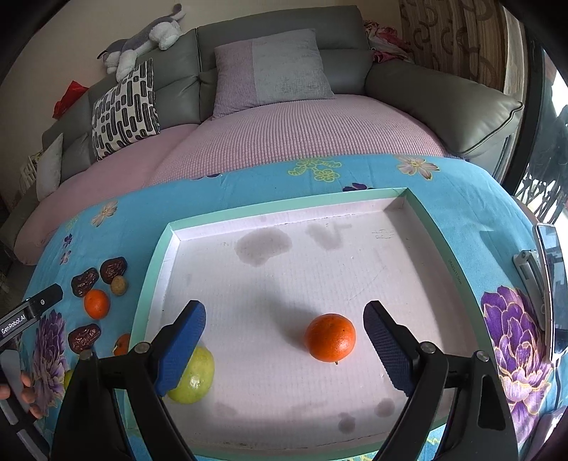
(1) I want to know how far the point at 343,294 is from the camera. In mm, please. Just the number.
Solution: 177
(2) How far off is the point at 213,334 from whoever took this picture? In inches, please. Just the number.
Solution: 6.6
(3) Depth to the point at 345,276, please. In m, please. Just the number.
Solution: 0.188
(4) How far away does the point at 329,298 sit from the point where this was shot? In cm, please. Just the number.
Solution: 17.7
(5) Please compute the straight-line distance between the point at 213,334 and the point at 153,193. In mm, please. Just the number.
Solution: 301
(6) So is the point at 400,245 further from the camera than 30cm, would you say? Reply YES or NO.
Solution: NO
